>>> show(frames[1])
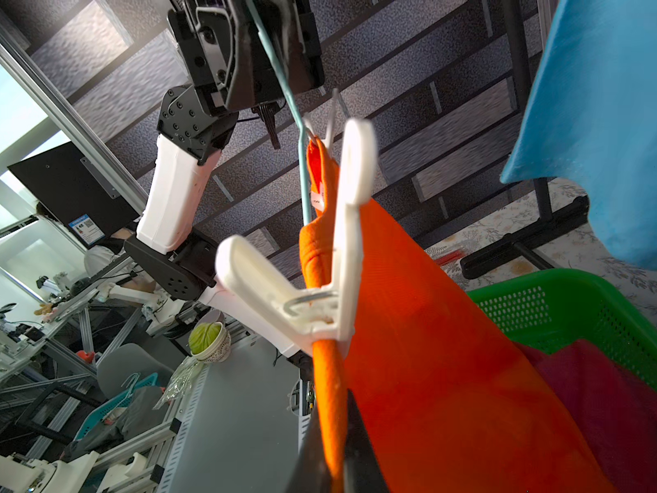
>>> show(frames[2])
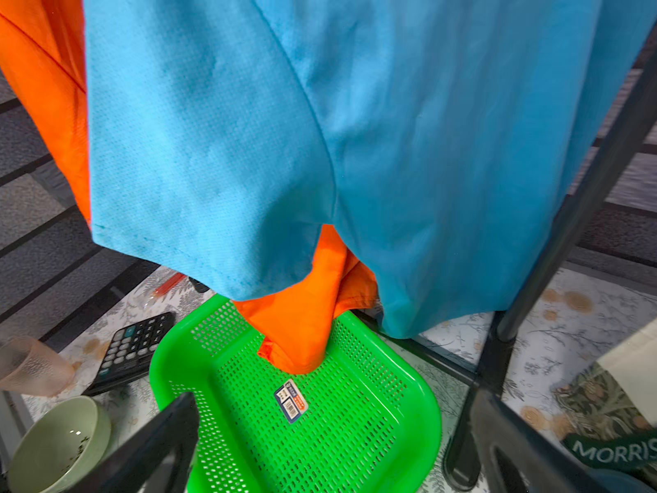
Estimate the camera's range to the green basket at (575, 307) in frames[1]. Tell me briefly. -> About 42.0 cm.
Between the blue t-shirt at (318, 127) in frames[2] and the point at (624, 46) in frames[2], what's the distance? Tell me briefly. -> The distance is about 26.2 cm.
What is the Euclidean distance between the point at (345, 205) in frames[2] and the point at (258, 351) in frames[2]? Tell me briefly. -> approx 37.4 cm
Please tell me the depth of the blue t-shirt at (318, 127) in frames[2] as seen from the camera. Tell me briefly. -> 13.2 cm from the camera.
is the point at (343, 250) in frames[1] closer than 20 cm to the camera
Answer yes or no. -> Yes
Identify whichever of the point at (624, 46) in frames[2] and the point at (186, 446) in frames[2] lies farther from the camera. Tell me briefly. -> The point at (624, 46) in frames[2] is further.
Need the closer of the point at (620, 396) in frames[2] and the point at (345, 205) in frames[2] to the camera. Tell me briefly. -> Looks like the point at (345, 205) in frames[2].
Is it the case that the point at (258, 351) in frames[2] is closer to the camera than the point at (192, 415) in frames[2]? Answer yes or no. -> No
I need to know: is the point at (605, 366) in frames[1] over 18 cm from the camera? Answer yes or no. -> Yes
